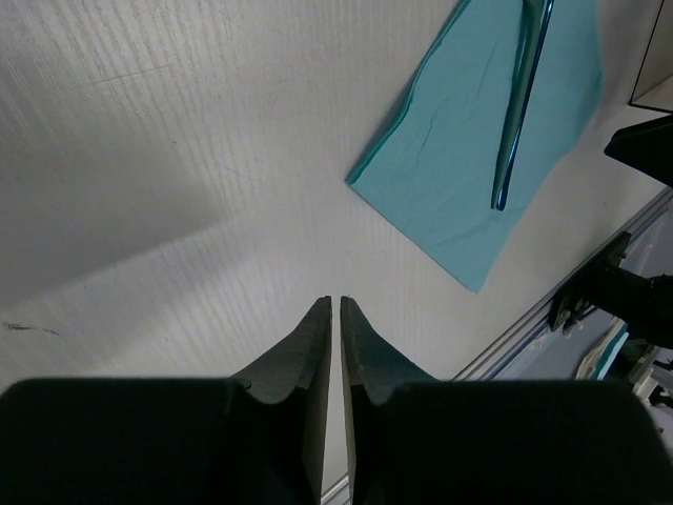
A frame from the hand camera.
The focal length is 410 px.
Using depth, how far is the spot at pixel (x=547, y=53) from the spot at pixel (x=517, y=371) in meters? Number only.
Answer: 0.414
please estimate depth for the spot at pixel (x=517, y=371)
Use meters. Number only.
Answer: 0.545
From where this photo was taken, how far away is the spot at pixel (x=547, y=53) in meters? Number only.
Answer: 0.260
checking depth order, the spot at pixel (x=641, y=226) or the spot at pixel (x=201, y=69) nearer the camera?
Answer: spot at pixel (x=201, y=69)
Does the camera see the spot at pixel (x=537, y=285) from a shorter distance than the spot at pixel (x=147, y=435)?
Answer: Nope.
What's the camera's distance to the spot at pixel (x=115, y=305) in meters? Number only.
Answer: 0.151
